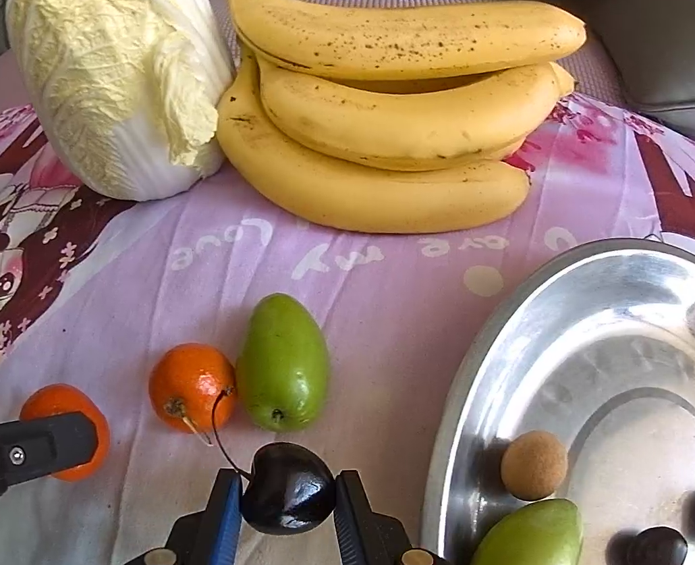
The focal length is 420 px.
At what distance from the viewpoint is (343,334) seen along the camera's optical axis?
183mm

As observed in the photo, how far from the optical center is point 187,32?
15.6 cm

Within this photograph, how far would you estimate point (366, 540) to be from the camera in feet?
0.26

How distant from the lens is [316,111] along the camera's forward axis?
181mm

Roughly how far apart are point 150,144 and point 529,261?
19.7cm

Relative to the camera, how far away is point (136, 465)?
152 mm

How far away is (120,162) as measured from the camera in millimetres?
192

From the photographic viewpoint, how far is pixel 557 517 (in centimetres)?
11.1

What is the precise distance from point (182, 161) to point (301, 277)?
80 mm

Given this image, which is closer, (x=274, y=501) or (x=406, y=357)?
(x=274, y=501)

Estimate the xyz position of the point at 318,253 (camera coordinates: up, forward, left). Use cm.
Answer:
(1.5, 21.1, 1.5)

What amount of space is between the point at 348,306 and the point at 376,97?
10.1 centimetres

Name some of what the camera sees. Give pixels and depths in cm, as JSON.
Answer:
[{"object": "tan round fruit", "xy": [534, 465], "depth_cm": 12.8}, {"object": "steel bowl", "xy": [613, 302], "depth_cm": 17.2}, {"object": "dark cherry", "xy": [287, 499], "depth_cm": 10.1}, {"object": "napa cabbage", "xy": [114, 72], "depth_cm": 14.4}, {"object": "green fruit", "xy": [284, 362], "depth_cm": 14.8}]

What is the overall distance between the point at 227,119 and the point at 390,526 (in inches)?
7.83

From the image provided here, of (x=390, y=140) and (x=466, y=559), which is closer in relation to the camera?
(x=466, y=559)

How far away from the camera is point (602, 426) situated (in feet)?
0.50

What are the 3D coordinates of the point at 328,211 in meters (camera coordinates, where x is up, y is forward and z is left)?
(0.036, 0.208, 0.009)

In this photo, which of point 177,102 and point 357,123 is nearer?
point 177,102
